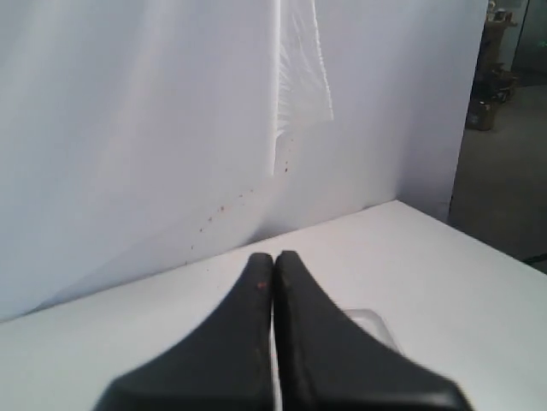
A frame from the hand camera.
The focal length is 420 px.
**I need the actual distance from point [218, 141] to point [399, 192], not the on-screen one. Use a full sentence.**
The 3D distance between point [218, 141] and point [399, 192] comes to 52.3 cm.

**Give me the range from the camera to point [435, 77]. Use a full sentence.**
Point [435, 77] sits 91.5 cm from the camera.

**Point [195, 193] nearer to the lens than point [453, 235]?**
Yes

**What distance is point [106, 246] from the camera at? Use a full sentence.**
Point [106, 246] has a depth from the camera of 66.6 cm.

